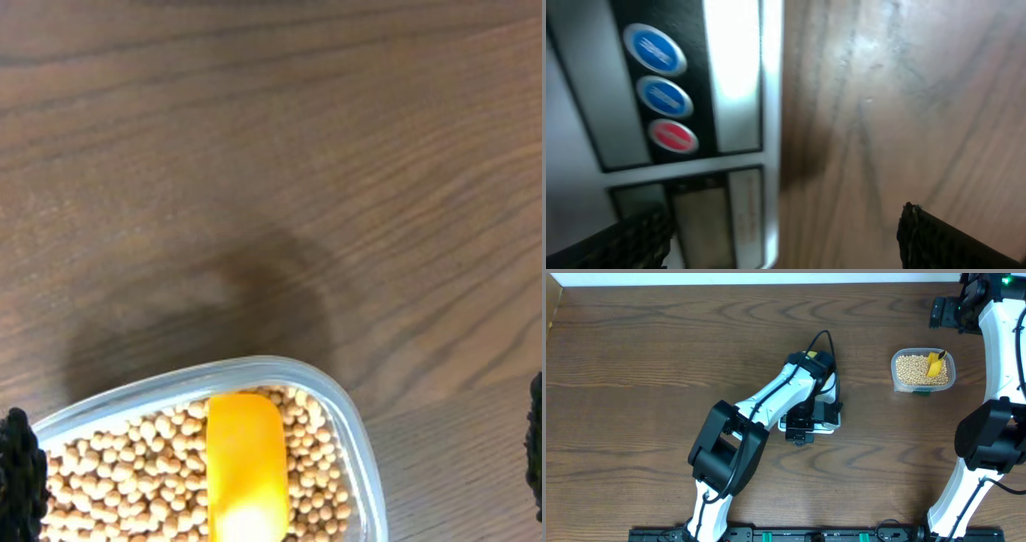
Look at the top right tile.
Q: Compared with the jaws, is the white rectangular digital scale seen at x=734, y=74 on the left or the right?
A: left
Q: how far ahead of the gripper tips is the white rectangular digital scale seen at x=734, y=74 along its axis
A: 0.010 meters
